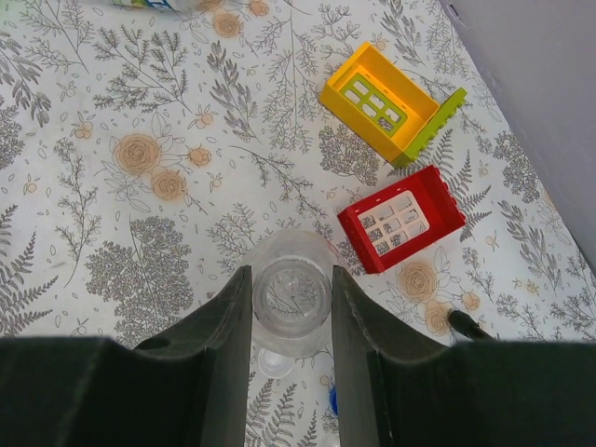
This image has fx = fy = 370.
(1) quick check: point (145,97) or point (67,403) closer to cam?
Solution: point (67,403)
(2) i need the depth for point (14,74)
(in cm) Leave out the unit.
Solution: 33.0
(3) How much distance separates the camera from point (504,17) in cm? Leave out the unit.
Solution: 36.4
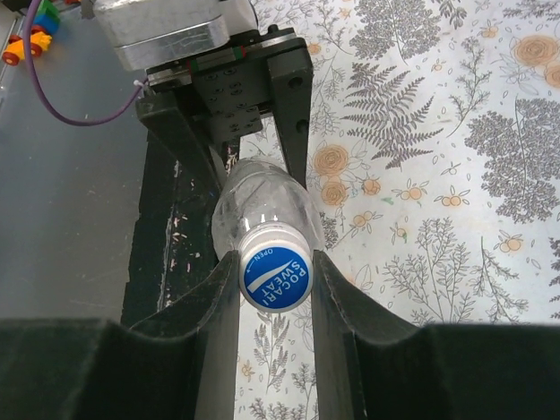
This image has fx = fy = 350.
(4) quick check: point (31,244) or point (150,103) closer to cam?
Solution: point (150,103)
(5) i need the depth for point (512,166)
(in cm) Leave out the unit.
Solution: 32.5
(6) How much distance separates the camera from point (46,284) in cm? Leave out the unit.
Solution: 47.1
